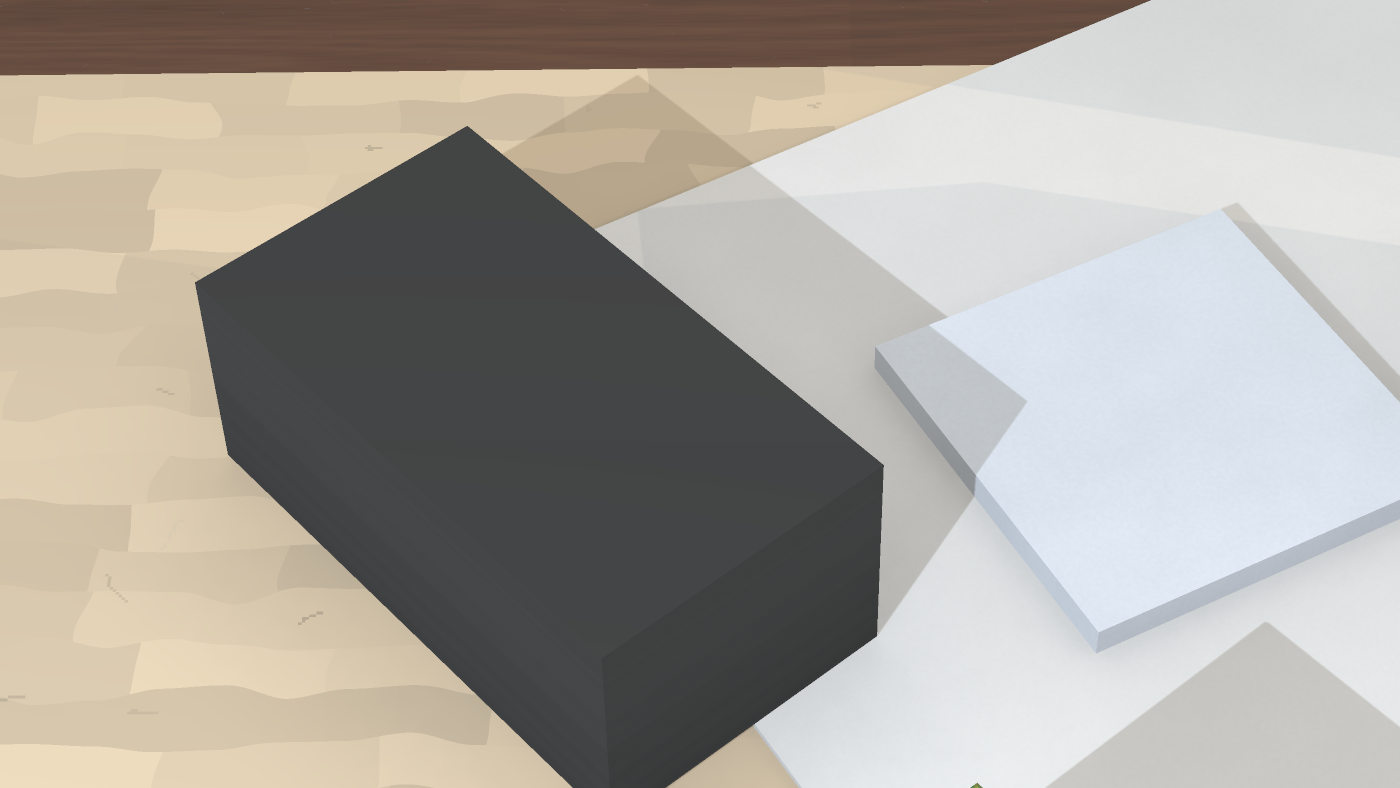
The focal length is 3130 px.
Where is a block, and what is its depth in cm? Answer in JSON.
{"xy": [546, 464], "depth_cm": 50.9}
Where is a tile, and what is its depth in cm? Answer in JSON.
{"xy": [1156, 426], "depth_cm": 56.4}
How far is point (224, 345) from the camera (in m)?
0.543
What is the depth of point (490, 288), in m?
0.536
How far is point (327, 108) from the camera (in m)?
0.636
